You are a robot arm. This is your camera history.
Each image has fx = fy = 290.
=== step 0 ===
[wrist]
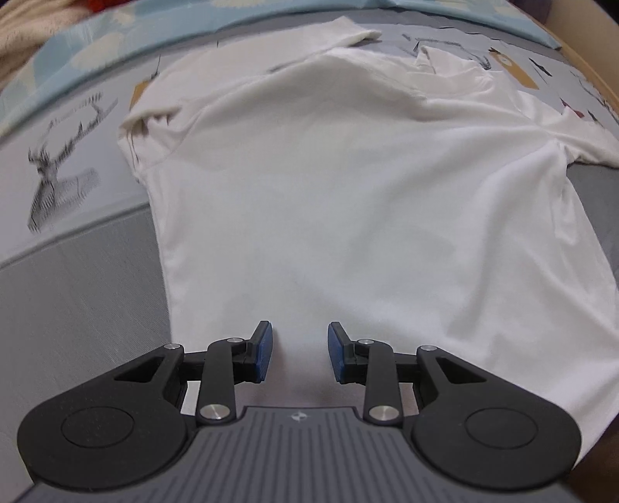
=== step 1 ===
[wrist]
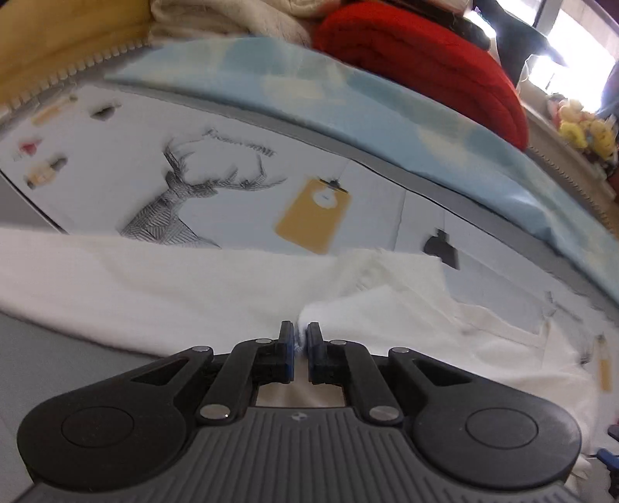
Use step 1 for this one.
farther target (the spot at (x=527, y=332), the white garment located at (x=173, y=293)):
spot at (x=527, y=332)
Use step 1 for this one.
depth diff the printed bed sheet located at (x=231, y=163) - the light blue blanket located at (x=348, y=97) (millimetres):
-156
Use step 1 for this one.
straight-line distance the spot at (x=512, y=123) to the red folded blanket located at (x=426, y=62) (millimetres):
249
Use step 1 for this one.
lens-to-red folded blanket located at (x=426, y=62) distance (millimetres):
473
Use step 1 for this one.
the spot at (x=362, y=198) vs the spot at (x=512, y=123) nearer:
spot at (x=362, y=198)
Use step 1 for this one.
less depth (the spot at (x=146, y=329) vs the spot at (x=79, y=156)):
spot at (x=146, y=329)
